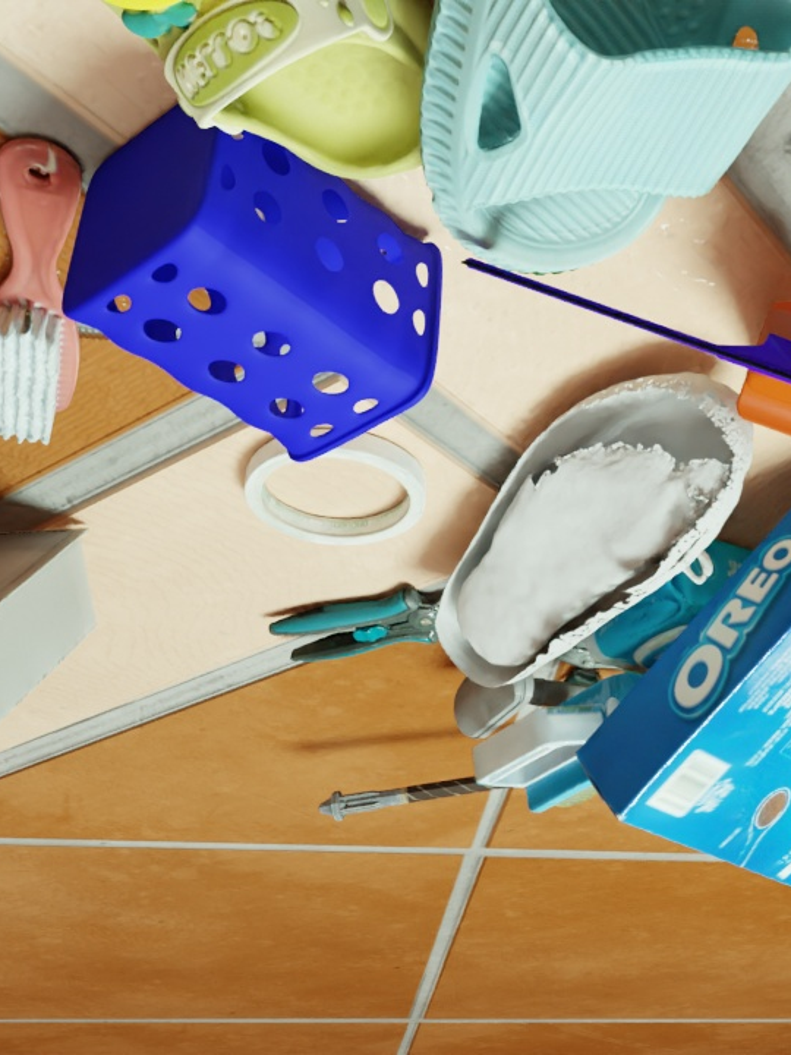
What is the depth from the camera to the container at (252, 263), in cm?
51.4
